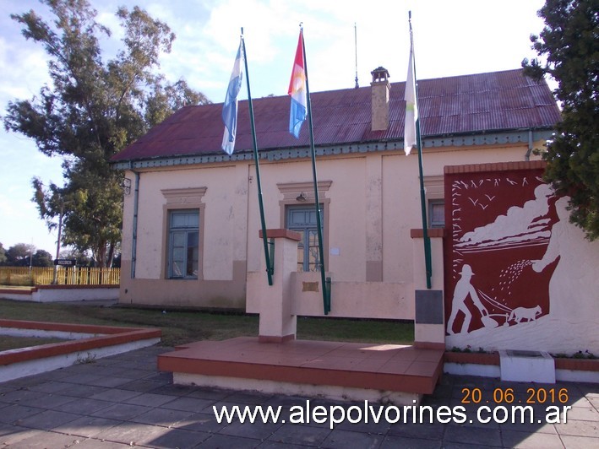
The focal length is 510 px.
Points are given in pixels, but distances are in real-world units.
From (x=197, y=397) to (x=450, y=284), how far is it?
3829mm

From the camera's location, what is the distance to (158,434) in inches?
188

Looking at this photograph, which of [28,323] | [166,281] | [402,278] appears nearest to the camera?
[28,323]

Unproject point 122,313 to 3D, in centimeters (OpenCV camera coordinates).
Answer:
(-526, 264, 1516)

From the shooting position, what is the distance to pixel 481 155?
13.4 meters

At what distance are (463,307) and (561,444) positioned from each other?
2966 mm

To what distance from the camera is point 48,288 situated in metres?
19.2

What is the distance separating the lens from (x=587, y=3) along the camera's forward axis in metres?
6.13

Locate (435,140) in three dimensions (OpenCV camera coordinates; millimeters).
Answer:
(3596, -2223, 13518)

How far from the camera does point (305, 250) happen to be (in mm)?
15063

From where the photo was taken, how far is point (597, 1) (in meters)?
6.04

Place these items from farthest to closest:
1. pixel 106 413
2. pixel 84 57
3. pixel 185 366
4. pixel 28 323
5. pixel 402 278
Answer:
pixel 84 57 → pixel 402 278 → pixel 28 323 → pixel 185 366 → pixel 106 413

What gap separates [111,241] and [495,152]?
21.8m

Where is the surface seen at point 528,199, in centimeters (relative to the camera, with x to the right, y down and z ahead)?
(323, -35, 721)

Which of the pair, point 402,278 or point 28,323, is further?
point 402,278

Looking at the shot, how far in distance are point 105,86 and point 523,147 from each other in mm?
22672

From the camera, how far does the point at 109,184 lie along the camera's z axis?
89.6 ft

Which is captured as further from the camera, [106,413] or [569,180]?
[569,180]

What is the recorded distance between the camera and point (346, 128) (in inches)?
609

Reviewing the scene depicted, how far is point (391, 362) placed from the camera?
6.23 metres

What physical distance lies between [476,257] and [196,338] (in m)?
5.80

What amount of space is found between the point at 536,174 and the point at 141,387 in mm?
6057

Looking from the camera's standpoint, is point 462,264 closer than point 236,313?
Yes
